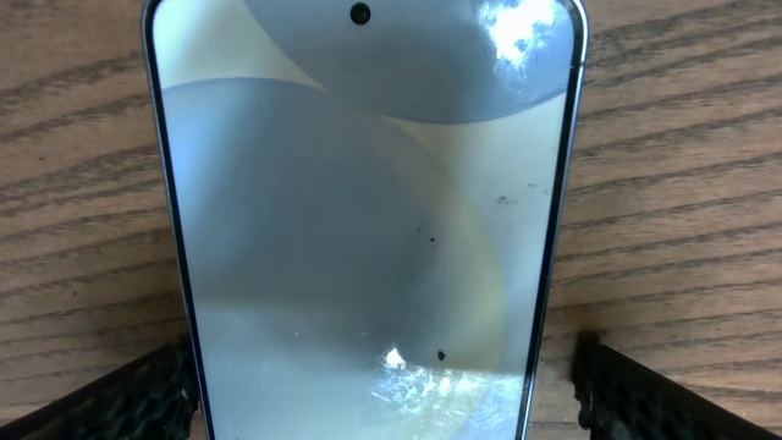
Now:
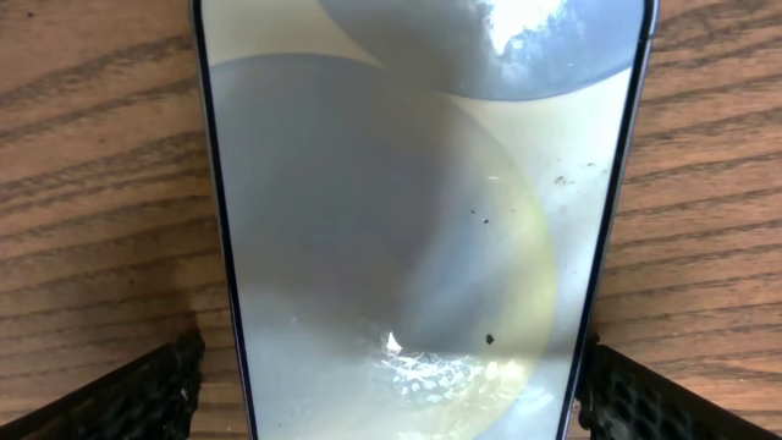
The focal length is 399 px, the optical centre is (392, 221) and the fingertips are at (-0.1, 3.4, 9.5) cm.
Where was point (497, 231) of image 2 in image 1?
[444, 249]
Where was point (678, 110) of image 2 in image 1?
[598, 128]
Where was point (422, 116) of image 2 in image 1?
[364, 138]
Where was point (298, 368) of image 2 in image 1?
[261, 382]
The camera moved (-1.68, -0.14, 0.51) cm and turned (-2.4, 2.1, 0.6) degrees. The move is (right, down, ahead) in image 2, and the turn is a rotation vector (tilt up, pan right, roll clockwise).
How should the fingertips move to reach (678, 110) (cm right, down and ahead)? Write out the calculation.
In image 1: (598, 128)
Lens distortion: small
With the camera's turn undone = (598, 128) rotated by (2.4, -2.1, -0.6) degrees = (581, 110)
Parallax in x = 581 - 678 = -97 px
Pixels from centre = 581 - 392 = 189 px
Depth = (focal length · move right - pixels from centre · move ahead) / parallax = (399 · (-1.68) - 189 · 0.51) / (-97) = (-670.32 - 96.39) / (-97) = -766.71 / (-97) = 7.9 cm
Right of the camera = (x - centre x) · depth / focal length = (678 - 392) · 7.9 / 399 = 5.7 cm
Down from the camera = (y - centre y) · depth / focal length = (110 - 221) · 7.9 / 399 = -2.2 cm
From the fingertips = (right, down, depth) - fingertips = (5.7, -2.2, 7.9) - (-0.1, 3.4, 9.5) = (5.8, -5.6, -1.6) cm
Would the fingertips close on that exact spot? no
